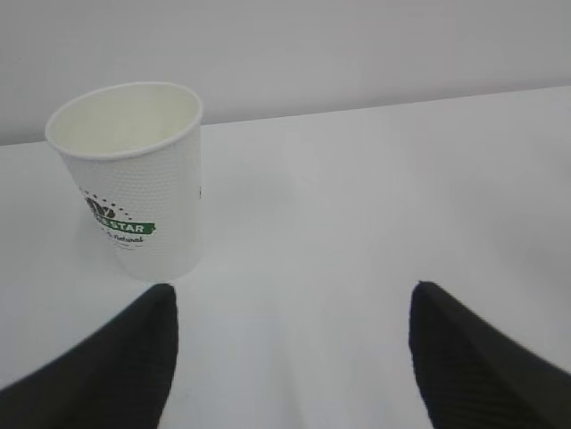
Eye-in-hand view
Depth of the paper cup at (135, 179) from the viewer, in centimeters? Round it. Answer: 24 centimeters.
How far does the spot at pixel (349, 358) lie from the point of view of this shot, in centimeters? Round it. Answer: 26 centimeters.
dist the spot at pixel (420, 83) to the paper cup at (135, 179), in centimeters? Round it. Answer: Looks like 40 centimeters.
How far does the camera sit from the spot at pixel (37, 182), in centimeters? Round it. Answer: That's 40 centimeters.
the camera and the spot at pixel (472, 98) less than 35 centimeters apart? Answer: No.
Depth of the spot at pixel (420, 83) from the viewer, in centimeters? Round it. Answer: It's roughly 53 centimeters from the lens.
